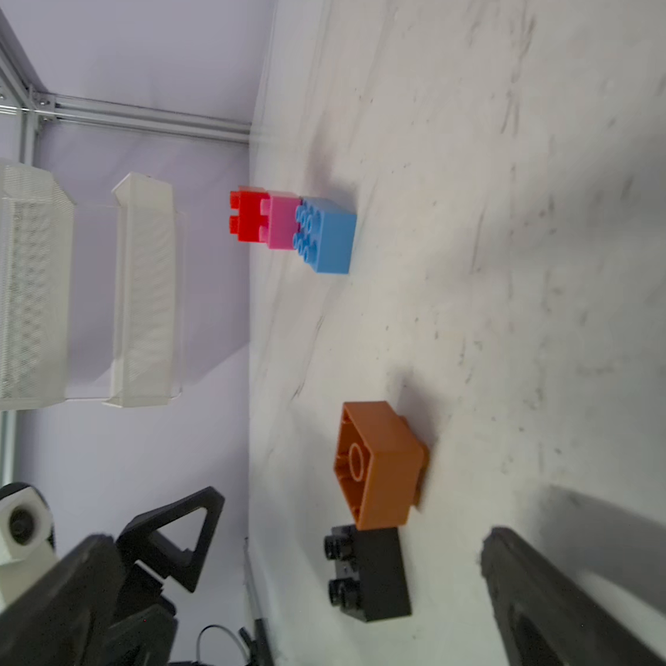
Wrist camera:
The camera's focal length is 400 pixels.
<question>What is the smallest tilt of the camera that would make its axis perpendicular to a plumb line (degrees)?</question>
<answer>19</answer>
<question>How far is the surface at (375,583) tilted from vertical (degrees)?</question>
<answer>2</answer>
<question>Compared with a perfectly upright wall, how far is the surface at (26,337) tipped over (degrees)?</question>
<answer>30</answer>
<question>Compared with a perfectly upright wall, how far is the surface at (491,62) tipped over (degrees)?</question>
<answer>90</answer>
